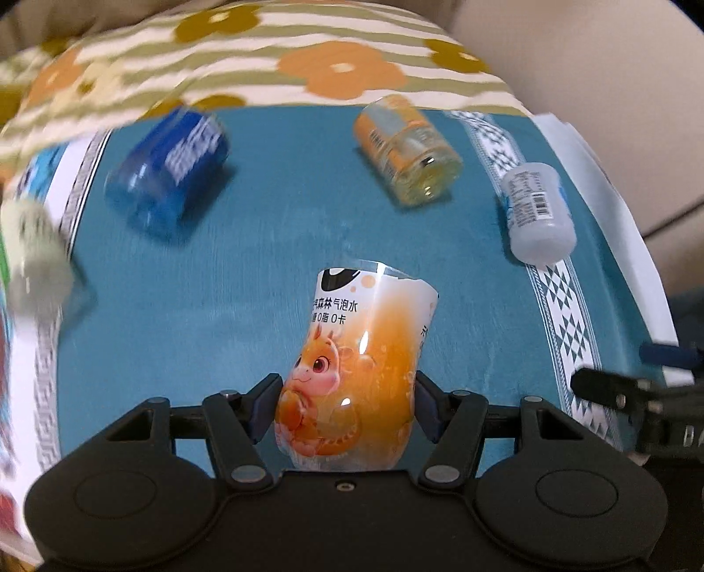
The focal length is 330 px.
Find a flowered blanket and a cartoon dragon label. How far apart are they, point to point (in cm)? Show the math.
Flowered blanket: pixel (307, 57), depth ≈ 59.9 cm
Cartoon dragon label: pixel (356, 369), depth ≈ 11.4 cm
Difference across the image ≈ 60.4 cm
Depth difference = 59.9 - 11.4 = 48.5 cm
Distance = √(difference across the image² + depth difference²) = √(60.4² + 48.5²) = 77.5 cm
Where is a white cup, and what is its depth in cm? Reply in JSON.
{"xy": [539, 211], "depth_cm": 21.4}
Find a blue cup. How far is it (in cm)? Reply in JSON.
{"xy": [172, 172], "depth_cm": 17.8}
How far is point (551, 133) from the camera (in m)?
0.339
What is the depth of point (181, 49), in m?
0.572
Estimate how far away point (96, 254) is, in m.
0.201
